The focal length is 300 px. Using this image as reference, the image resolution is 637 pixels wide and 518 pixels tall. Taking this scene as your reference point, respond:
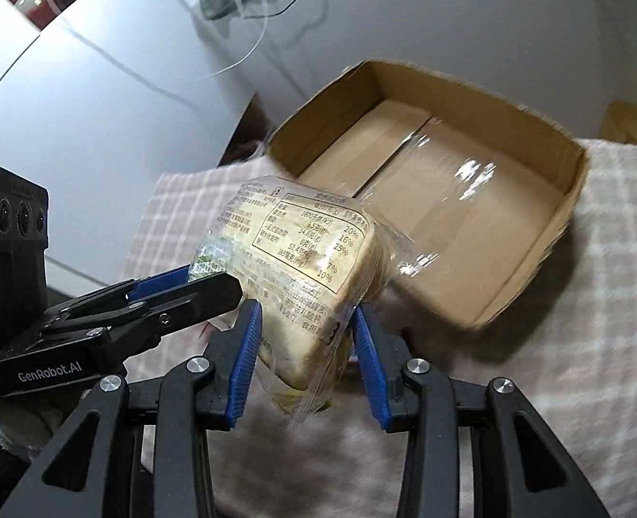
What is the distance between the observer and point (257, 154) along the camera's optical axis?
773 millimetres

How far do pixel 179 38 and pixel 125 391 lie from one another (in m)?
0.721

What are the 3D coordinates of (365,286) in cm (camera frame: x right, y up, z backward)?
(1.8, -1.1, -11.2)

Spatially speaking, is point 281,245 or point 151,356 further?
point 151,356

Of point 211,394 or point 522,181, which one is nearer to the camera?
point 211,394

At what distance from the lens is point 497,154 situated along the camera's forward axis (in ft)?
0.742

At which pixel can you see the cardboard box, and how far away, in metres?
(514, 219), 0.201 metres

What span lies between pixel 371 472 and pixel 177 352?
0.241m

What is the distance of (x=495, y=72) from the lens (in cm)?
47.4

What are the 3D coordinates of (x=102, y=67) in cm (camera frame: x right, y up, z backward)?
(-39.3, 34.2, -34.3)

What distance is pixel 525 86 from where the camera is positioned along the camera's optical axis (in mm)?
467

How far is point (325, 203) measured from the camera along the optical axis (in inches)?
4.99

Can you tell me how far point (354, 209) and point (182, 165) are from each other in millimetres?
564

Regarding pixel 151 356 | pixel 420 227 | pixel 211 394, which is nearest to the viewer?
pixel 211 394

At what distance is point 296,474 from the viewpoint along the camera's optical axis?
0.198m

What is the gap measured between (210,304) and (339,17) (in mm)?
628

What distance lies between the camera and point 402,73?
0.855ft

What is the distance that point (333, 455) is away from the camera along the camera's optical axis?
0.196m

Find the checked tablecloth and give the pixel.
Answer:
(590, 315)
